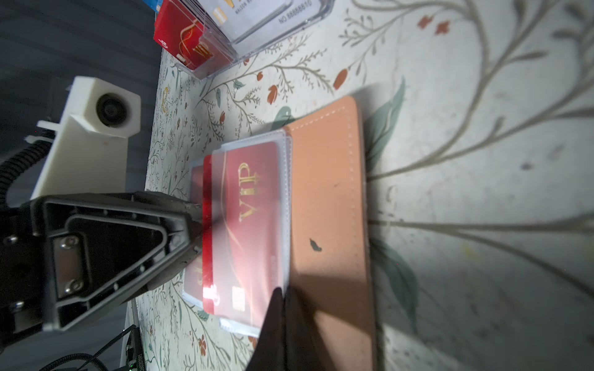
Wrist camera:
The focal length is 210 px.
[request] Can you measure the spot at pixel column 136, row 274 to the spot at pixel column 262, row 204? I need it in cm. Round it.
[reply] It comes to 8cm.
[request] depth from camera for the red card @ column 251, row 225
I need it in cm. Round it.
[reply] Its depth is about 11cm.
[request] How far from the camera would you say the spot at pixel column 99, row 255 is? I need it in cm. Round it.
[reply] About 12cm.
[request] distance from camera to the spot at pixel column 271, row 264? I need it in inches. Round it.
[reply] It's roughly 4in from the lens.
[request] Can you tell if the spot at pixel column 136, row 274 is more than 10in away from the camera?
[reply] no
